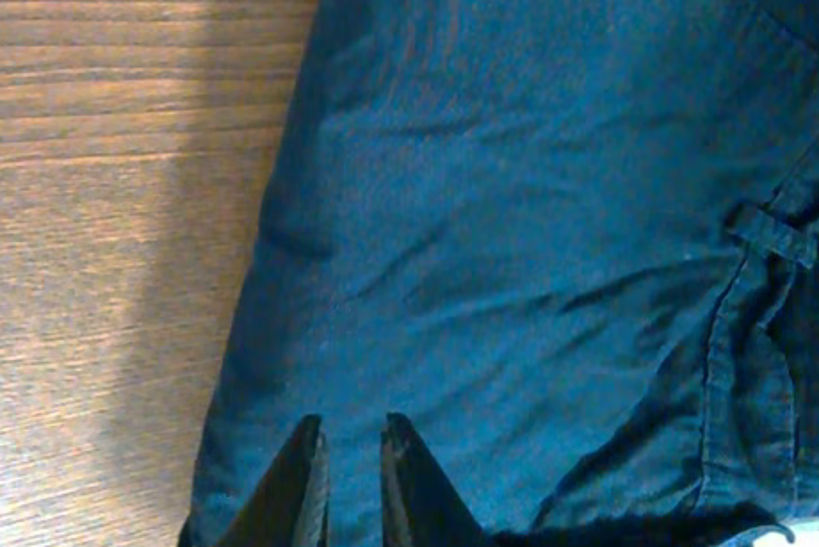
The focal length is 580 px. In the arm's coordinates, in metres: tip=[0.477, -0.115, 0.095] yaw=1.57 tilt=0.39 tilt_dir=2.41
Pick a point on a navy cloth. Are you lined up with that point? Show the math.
Navy cloth: at (590, 266)
Going straight down, the gripper lands at: (289, 318)
Gap right in the image: about 0.107 m
Gap up in the image: about 0.007 m
Image right, in the arm's axes = (cos(yaw), sin(yaw)) = (cos(1.57), sin(1.57)) = (0.001, 1.000)
Image up, in the arm's axes = (-sin(yaw), cos(yaw)) = (-1.000, 0.001)
Move = gap right * image right + gap up * image up = 0.107 * (0.001, 1.000) + 0.007 * (-1.000, 0.001) = (-0.007, 0.107) m
Goal = tip + move = (0.477, -0.115) + (-0.007, 0.107) = (0.470, -0.008) m
Distance to move = sqrt((-0.007)^2 + 0.107^2) = 0.107 m
Lined up (within 0.02 m)? 0.107 >= 0.02, so no
